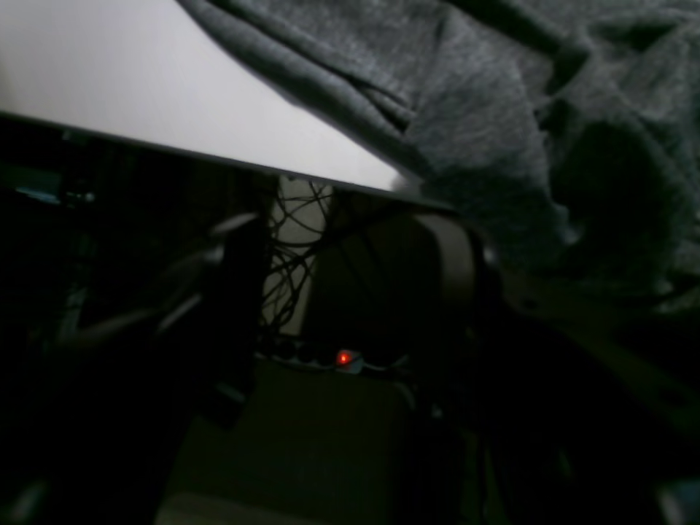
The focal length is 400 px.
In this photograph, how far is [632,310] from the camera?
0.183 meters

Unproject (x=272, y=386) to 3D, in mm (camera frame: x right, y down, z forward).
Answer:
(-173, 275, 871)

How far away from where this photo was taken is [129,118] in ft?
0.651

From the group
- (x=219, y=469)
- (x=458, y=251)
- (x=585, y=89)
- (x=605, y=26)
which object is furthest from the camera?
(x=219, y=469)

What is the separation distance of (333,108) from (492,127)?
0.075 meters

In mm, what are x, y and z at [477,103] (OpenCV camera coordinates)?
(53, -66, 166)

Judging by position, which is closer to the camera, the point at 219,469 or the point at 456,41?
the point at 456,41

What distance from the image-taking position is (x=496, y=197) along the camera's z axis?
172 mm

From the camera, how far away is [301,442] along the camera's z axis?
0.859m

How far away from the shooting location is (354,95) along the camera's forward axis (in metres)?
0.190

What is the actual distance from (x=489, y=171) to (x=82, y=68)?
8.32 inches

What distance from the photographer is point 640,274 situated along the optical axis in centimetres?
17.4

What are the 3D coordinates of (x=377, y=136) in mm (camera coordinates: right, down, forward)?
(13, -60, 191)

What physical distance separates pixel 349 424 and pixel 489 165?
0.805 meters

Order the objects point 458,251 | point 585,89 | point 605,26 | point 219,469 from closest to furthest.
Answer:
point 458,251 < point 585,89 < point 605,26 < point 219,469

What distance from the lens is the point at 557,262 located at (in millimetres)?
182

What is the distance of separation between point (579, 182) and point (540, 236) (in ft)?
0.086

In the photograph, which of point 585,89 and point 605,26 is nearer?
point 585,89

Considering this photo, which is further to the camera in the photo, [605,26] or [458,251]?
[605,26]

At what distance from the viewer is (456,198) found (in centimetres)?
18.2

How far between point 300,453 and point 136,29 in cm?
84.7

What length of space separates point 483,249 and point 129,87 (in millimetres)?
203

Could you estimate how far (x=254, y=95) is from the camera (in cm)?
19.9
